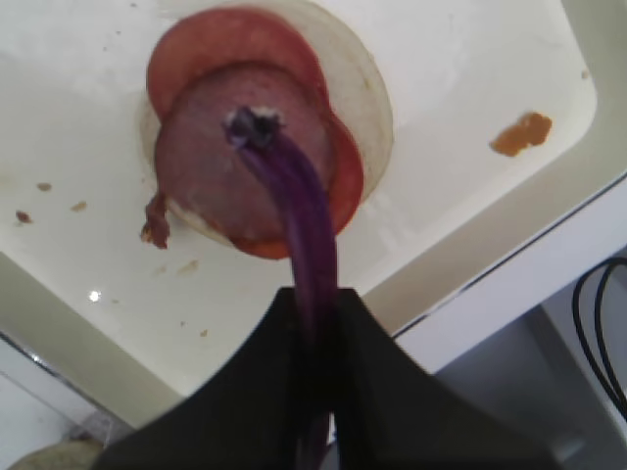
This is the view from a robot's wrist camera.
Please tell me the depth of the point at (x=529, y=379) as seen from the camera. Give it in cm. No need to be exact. 28
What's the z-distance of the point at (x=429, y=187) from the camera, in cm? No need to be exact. 21
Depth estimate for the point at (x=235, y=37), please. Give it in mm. 147
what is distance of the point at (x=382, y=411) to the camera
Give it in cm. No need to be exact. 7
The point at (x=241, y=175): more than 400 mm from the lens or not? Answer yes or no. no
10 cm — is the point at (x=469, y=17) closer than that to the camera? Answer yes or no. no
